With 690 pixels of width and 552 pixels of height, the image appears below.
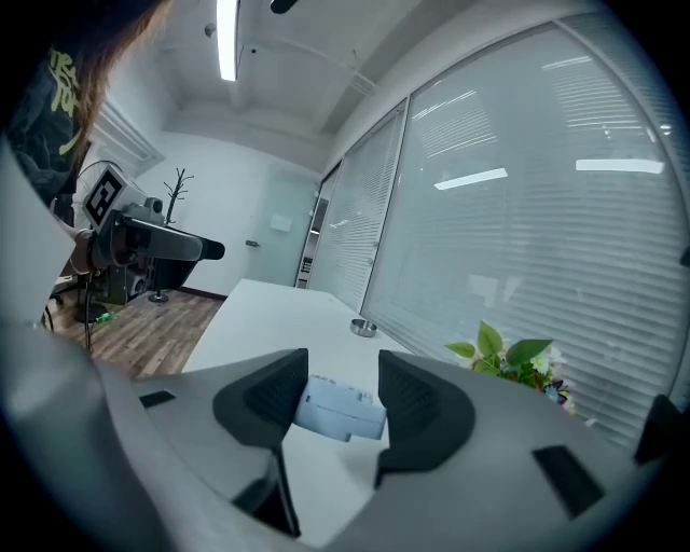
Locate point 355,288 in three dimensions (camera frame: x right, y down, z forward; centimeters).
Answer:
(5.0, 10.6, 94.6)

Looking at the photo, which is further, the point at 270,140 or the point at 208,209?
the point at 270,140

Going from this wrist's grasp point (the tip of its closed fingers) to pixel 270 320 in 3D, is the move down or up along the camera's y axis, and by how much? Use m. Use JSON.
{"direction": "down", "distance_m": 0.110}

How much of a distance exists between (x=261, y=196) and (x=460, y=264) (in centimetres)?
260.3

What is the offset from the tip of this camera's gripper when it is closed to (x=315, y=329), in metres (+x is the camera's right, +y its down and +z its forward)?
(-0.098, 0.145, 0.415)

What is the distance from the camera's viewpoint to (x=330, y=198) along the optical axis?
5.839ft

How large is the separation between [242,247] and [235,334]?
2.248 meters

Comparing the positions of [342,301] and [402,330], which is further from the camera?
[342,301]

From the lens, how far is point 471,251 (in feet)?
1.371

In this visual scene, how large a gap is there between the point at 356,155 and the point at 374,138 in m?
0.306

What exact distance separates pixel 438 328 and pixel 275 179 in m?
2.740

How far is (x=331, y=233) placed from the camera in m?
1.504

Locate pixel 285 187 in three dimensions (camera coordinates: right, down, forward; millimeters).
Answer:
(-960, -1300, 2284)

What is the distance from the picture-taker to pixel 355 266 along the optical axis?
3.277 ft

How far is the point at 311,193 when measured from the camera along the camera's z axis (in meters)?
2.469

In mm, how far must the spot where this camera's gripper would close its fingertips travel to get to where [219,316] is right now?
471

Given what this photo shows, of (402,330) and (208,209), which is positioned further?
(208,209)

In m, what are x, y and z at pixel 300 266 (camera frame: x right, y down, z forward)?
(-0.742, -0.056, 2.533)

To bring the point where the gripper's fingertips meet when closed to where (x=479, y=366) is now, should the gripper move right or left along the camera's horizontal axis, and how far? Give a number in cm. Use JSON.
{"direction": "right", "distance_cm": 21.3}

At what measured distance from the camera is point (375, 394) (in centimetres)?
28.0

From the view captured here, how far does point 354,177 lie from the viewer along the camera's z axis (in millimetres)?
1352

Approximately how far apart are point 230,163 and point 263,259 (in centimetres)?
159.2

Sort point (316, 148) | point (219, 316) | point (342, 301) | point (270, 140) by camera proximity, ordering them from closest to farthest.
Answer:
point (219, 316) → point (342, 301) → point (270, 140) → point (316, 148)

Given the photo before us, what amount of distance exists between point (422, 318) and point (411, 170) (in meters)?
0.700

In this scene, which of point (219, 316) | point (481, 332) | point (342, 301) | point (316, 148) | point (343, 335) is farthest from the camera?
point (316, 148)

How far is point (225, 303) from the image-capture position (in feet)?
1.602

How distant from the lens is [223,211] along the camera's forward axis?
1.954 meters
